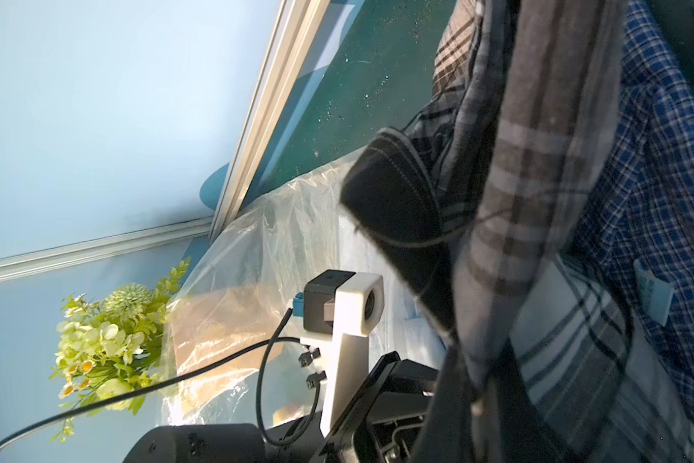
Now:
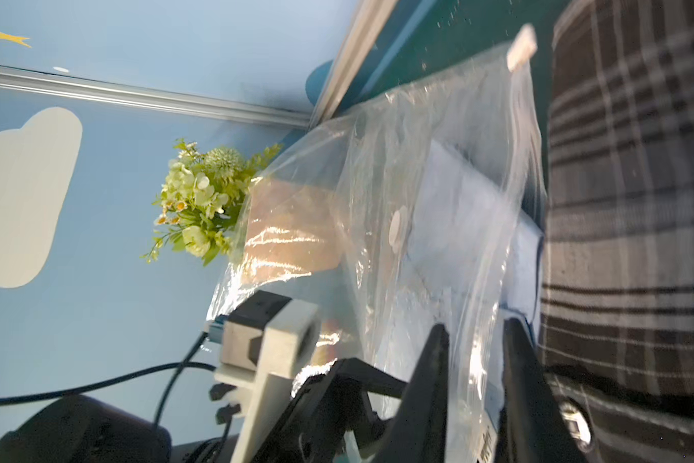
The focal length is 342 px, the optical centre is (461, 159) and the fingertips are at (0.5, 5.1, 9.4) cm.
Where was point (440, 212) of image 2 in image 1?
[360, 263]
